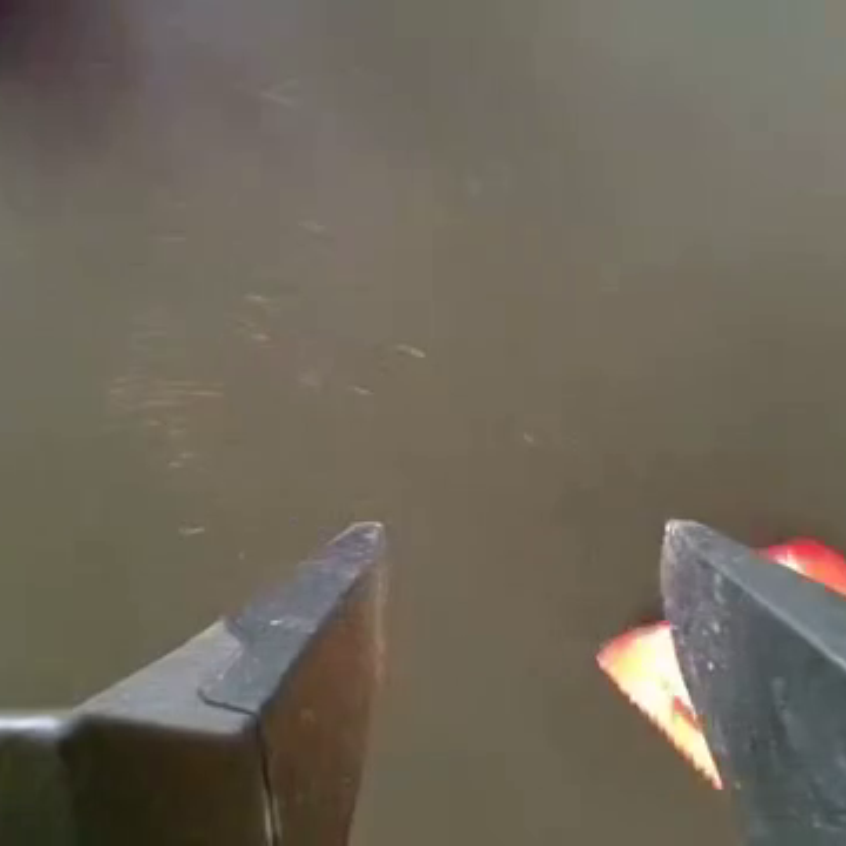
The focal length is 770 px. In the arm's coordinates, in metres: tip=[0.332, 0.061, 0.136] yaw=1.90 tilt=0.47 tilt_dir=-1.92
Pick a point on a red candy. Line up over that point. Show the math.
Red candy: at (656, 677)
Going straight down, the gripper lands at: (662, 454)
Offset right in the image ≈ 0.001 m
Offset up in the image ≈ -0.068 m
Image right, in the arm's axes = (cos(yaw), sin(yaw)) = (cos(1.90), sin(1.90)) = (-0.323, 0.946)
Image up, in the arm's axes = (-sin(yaw), cos(yaw)) = (-0.946, -0.323)
Move = offset right × image right + offset up × image up = 0.001 × (-0.323, 0.946) + (-0.068) × (-0.946, -0.323) = (0.064, 0.023) m
Goal = tip + move = (0.332, 0.061) + (0.064, 0.023) = (0.396, 0.084) m
Length of the move = √(0.064² + 0.023²) = 0.068 m
Lined up before the move (within 0.02 m)? 0.068 ≥ 0.02, so no
